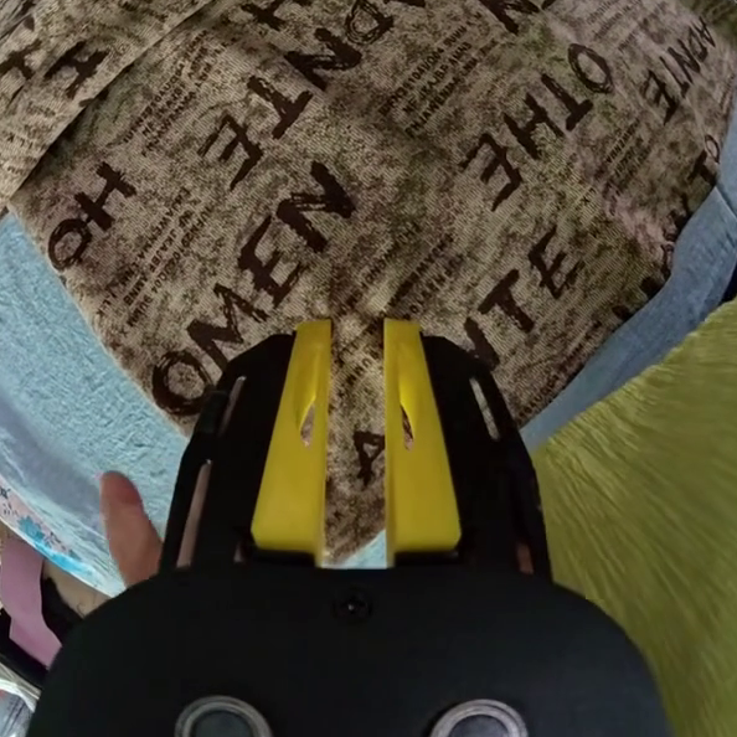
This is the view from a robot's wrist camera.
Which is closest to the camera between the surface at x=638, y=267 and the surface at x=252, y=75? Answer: the surface at x=252, y=75
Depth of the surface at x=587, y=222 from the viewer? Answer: 22.7 centimeters
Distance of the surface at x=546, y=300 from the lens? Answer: 24.5 centimeters
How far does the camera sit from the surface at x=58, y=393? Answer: 25.5 centimeters
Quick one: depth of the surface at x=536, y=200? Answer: 22.3 centimeters
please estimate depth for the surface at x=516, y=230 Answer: 22.9 centimeters
